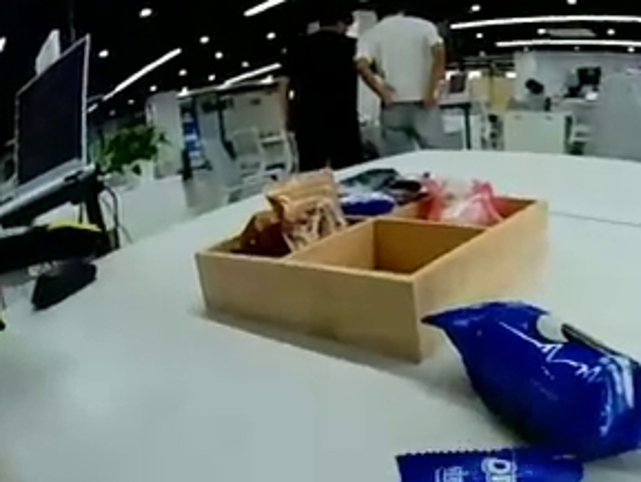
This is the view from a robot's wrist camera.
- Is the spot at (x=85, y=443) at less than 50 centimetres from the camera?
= Yes
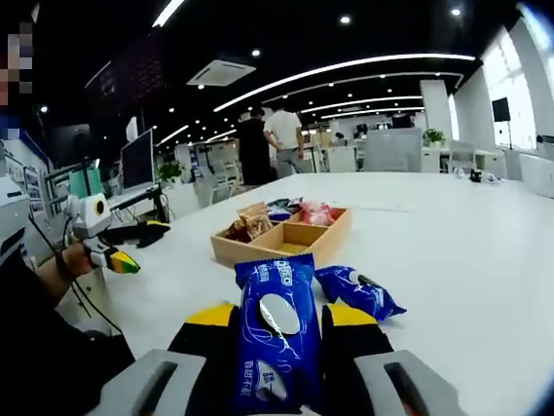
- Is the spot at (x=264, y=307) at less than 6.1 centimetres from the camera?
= No
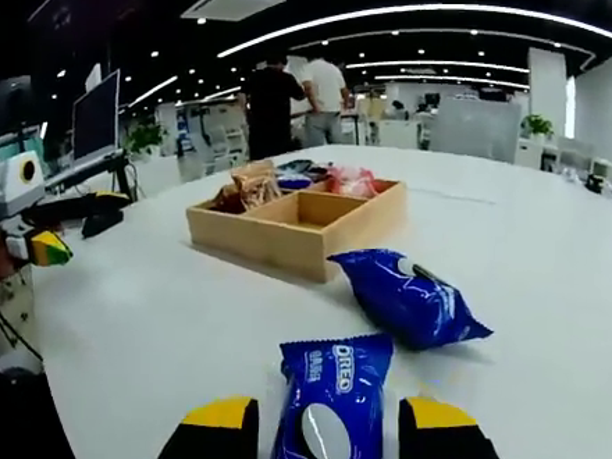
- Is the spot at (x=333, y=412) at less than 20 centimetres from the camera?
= Yes
